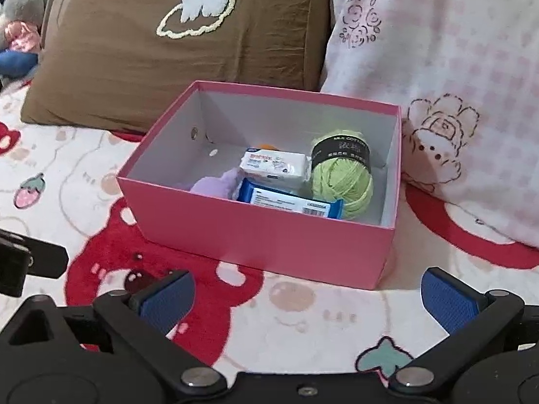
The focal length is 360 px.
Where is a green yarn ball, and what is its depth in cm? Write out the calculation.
Pixel: (342, 179)
Opposite edges: (310, 178), (371, 174)
Size in the image = √((371 - 310)² + (178 - 174)²) = 61 px
Real size ≈ 7.1 cm
Depth = focal length · real size / size in the image = 360 · 7.1 / 61 = 41.9 cm
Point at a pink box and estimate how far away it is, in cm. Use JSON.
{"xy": [259, 233], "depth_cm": 34.3}
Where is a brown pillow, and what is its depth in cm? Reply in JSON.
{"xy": [191, 28], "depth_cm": 49.6}
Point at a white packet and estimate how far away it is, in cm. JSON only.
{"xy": [274, 165], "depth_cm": 43.1}
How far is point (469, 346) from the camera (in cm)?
6.1
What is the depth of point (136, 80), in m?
0.525
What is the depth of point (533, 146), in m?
0.379
